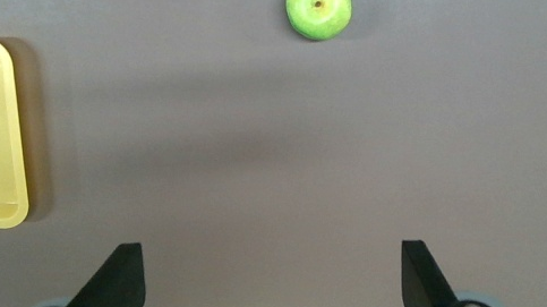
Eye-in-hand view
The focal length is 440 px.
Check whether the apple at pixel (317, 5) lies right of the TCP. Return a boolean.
True
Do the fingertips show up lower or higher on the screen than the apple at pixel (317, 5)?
Lower
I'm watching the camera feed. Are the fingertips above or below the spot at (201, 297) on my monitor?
Above
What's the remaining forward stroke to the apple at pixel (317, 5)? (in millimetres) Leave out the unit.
360
